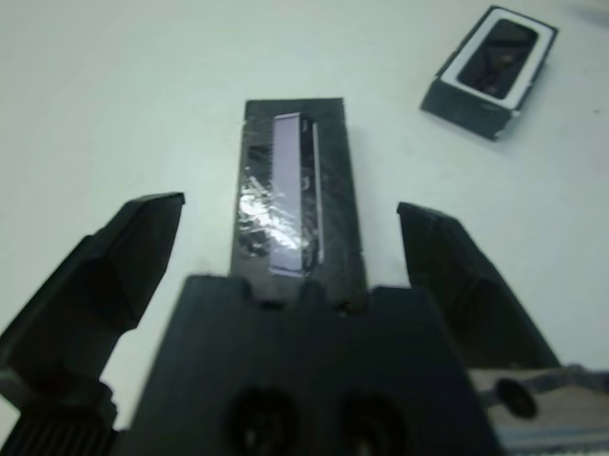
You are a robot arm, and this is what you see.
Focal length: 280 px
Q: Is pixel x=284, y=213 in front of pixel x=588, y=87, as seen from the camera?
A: yes
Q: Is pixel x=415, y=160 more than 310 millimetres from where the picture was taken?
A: no
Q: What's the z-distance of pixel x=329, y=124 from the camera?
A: 145 millimetres
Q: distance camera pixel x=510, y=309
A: 63 millimetres
